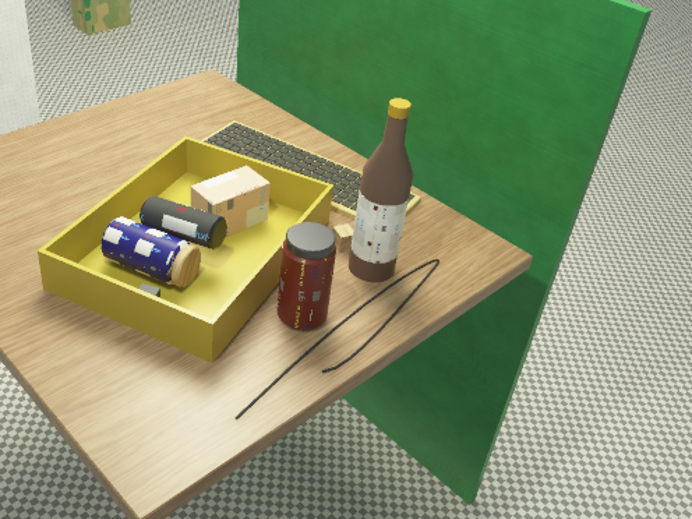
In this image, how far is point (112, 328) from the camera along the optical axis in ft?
3.666

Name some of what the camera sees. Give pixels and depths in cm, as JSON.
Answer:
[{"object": "can", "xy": [184, 222], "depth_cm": 118.6}, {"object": "bottle", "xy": [382, 201], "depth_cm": 117.3}, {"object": "jar", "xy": [306, 275], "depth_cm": 109.3}, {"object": "box", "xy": [235, 198], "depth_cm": 127.6}]

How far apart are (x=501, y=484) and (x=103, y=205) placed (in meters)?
1.237

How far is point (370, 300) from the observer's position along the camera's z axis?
122.9cm

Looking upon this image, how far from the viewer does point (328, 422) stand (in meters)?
2.048

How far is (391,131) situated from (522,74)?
1.126 ft

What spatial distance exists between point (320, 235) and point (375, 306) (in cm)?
18.3

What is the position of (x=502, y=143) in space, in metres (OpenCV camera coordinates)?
(0.279, -0.209, 1.428)

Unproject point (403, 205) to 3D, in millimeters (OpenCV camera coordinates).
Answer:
(87, -81, 1194)

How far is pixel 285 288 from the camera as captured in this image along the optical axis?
1.124m

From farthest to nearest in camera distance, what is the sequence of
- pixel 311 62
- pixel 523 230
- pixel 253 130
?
pixel 311 62 > pixel 253 130 > pixel 523 230

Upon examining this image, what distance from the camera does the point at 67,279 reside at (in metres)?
1.124

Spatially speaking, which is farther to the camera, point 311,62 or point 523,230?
point 311,62

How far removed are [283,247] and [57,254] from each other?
353 mm

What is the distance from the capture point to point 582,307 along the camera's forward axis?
2537 mm

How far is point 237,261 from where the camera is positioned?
4.152ft

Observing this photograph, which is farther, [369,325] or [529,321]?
[529,321]

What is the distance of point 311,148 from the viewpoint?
62.05 inches
